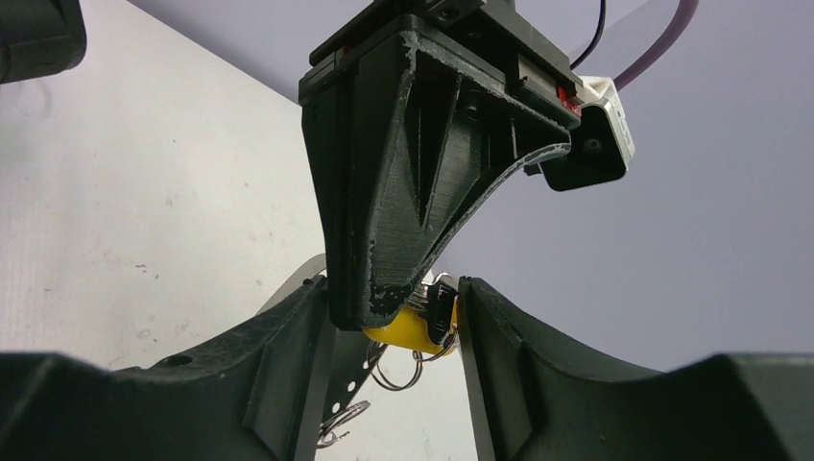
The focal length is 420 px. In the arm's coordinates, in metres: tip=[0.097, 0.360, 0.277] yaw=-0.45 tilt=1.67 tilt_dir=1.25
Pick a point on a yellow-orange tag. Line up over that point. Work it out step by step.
Yellow-orange tag: at (398, 328)
Spot straight below the gripper: below the image
Gap right in the image ≈ -0.003 m
Gap up in the image ≈ -0.025 m, after correcting for the viewing angle (in raw pixels, the point is above the landing spot)
Image right, in the arm's axes = (cos(yaw), sin(yaw)) = (cos(-0.45), sin(-0.45)) = (0.900, -0.435)
Image up, in the arm's axes = (-sin(yaw), cos(yaw)) = (0.435, 0.900)
Move = gap right * image right + gap up * image up = -0.003 * (0.900, -0.435) + (-0.025) * (0.435, 0.900) = (-0.014, -0.021) m
New position = tip + move = (0.097, 0.360) + (-0.014, -0.021) = (0.083, 0.339) m
Length of the move = sqrt((-0.014)^2 + (-0.021)^2) = 0.025 m
Lined up before moving (within 0.02 m)? 0.025 >= 0.02, so no
